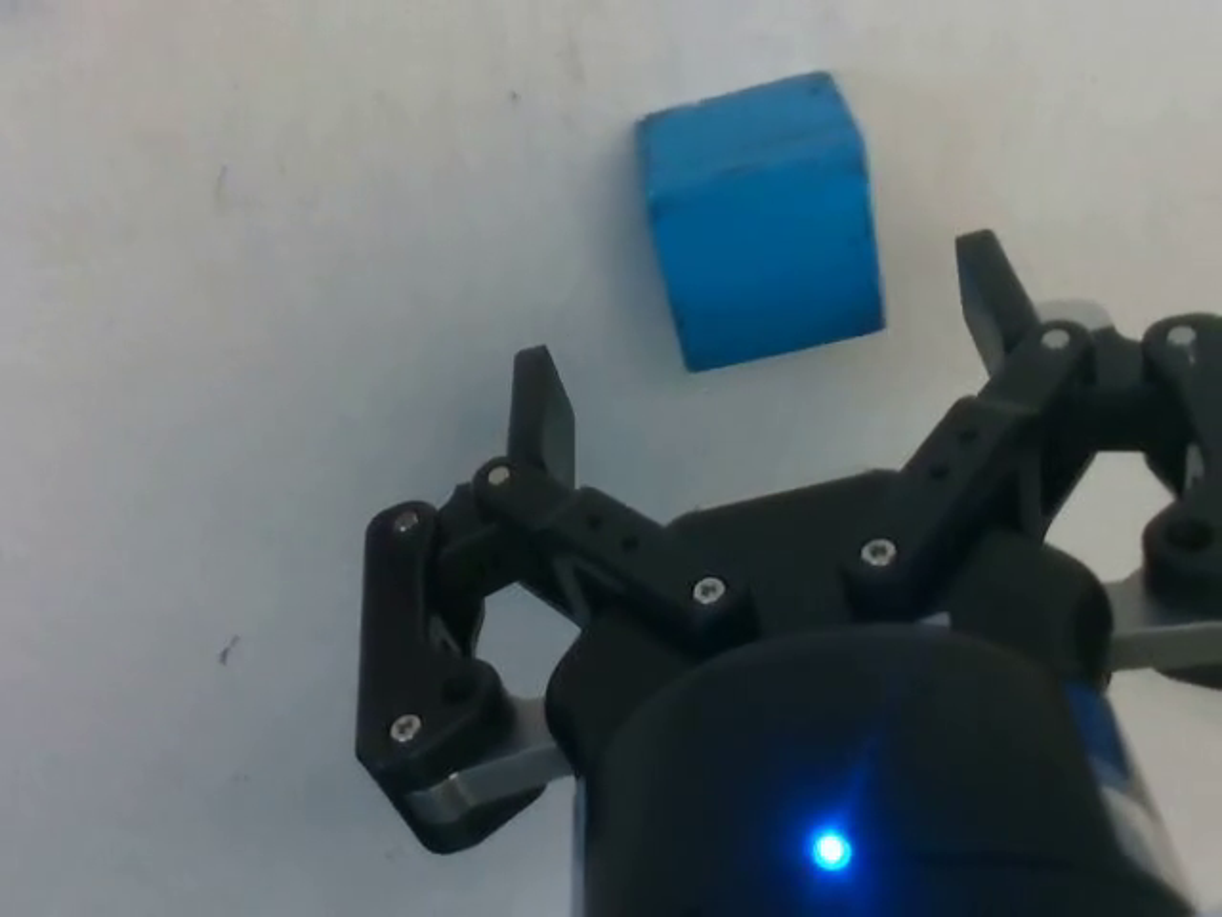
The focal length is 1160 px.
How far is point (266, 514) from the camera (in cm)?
37.3
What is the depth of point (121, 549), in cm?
38.0
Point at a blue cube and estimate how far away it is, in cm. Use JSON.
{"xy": [762, 218], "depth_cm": 26.1}
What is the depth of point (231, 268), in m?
0.32
